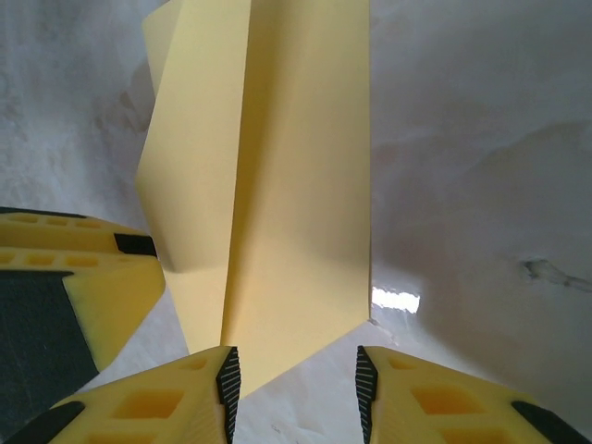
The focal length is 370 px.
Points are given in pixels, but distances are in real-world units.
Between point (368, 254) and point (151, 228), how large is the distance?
11.0 cm

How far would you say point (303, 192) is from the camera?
0.115 m

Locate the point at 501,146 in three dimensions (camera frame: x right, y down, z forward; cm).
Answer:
(4.4, -1.7, 7.6)

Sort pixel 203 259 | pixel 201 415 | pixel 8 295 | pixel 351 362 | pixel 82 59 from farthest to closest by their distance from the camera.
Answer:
1. pixel 82 59
2. pixel 203 259
3. pixel 351 362
4. pixel 8 295
5. pixel 201 415

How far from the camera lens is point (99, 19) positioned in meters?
0.168

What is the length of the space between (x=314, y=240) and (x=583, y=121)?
0.074 meters

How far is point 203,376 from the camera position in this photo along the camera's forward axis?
0.073 m

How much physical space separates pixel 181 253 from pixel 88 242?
3.9cm

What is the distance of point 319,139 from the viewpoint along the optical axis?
0.348 ft

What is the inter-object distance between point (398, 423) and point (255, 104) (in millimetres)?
96

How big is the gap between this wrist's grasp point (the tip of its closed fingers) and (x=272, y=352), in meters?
0.059

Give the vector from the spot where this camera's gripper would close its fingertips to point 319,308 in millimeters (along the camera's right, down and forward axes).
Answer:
(7, -7, 31)

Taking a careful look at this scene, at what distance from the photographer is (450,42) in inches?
3.05

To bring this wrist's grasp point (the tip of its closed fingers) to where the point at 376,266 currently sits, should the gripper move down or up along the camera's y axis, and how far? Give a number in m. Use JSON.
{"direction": "up", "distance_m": 0.024}

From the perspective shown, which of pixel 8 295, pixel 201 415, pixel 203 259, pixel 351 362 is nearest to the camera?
pixel 201 415

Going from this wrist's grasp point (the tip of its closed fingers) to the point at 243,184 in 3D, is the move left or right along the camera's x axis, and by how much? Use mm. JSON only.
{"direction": "left", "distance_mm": 19}

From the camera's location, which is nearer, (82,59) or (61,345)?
(61,345)

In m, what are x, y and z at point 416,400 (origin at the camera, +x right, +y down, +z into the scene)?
(0.021, 0.031, 0.064)

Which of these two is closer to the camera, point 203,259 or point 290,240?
point 290,240

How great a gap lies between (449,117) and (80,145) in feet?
0.718

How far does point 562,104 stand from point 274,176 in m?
0.079

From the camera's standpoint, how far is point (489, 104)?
76mm

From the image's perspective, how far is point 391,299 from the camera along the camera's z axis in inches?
4.12

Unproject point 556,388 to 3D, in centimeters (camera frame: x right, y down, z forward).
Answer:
(5.9, 3.7, 8.2)

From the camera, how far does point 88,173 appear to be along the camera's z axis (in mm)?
225

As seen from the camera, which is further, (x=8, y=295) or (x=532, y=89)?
(x=8, y=295)

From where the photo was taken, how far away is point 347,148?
0.101 meters
